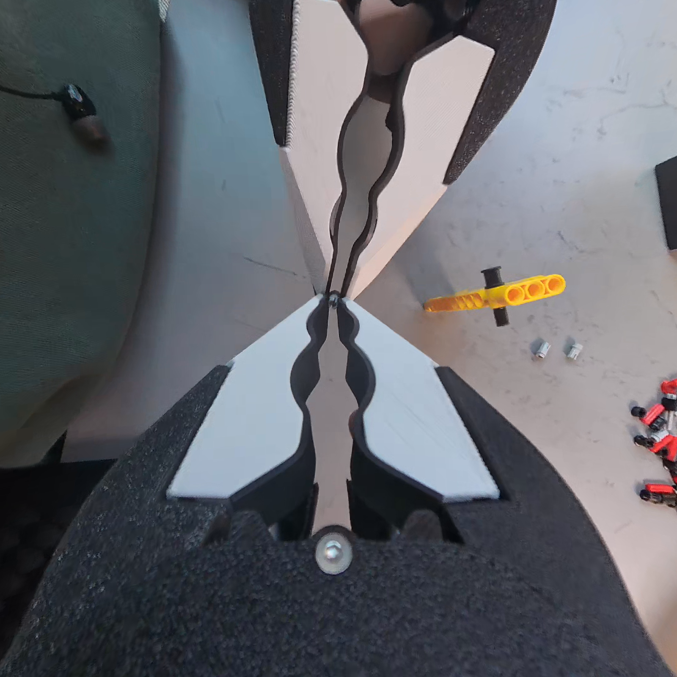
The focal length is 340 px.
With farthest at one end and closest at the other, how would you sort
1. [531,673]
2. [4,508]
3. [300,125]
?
[4,508] > [300,125] > [531,673]

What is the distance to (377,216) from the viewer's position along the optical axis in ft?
0.428

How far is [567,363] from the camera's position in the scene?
22.1 cm

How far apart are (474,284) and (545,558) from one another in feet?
0.594

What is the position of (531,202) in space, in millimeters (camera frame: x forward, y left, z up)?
(215, -123, 87)

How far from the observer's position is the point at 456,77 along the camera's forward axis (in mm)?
109

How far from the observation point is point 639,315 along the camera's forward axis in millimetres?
224

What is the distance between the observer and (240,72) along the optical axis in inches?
7.77

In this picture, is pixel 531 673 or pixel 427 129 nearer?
pixel 531 673

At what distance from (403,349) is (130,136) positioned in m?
0.178

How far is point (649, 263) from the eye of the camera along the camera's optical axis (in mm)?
223

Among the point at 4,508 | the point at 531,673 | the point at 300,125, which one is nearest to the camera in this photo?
the point at 531,673

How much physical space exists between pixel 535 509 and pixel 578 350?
19.5 cm

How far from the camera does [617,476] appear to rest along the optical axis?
227 millimetres

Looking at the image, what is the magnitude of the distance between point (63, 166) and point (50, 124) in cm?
1.6

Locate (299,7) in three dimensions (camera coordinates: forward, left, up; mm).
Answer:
(101, 11, 100)

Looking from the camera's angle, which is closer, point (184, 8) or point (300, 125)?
point (300, 125)

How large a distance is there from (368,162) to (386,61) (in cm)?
7.0

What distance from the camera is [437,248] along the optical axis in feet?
0.693

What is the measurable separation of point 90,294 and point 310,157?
0.402 feet

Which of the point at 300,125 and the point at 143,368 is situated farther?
the point at 143,368

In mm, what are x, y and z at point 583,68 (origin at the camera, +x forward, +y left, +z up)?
(215, -157, 173)

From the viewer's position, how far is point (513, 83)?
11.0cm
